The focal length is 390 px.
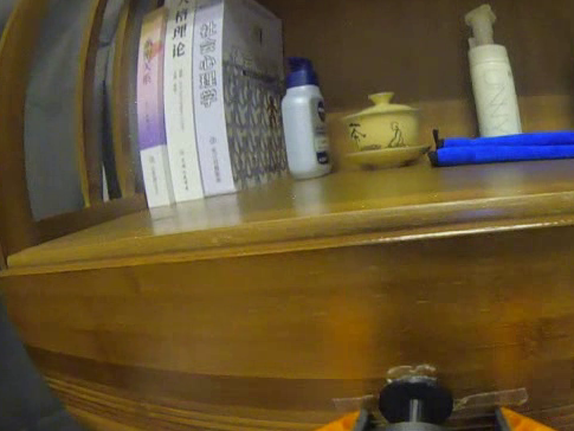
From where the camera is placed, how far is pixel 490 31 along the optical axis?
393 mm

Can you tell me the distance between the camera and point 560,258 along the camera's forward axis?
0.105 meters

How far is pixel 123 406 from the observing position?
0.652 ft

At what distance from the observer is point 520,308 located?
0.368 feet

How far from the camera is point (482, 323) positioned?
11.8 cm

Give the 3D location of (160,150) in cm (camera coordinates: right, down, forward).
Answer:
(-13.2, -7.4, 37.3)

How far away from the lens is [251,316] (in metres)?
0.150

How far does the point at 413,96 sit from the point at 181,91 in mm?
322

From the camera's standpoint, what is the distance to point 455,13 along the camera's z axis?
460 millimetres

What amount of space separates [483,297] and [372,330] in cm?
4.3

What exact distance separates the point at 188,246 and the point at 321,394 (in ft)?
0.288

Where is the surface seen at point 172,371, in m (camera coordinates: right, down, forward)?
(-0.064, 0.083, 0.174)

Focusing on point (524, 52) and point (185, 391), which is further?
point (524, 52)

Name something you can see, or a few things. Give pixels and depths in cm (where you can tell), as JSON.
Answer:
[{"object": "lidded teacup", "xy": [384, 130], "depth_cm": 41.3}, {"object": "countertop", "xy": [490, 195]}, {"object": "back stand books", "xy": [212, 95], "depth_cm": 35.2}, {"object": "blue cloth", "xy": [516, 147]}]

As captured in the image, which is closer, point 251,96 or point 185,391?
point 185,391

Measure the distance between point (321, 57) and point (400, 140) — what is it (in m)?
0.230

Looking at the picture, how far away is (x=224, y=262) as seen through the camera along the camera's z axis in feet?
0.493

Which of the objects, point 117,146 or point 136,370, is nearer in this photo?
point 136,370
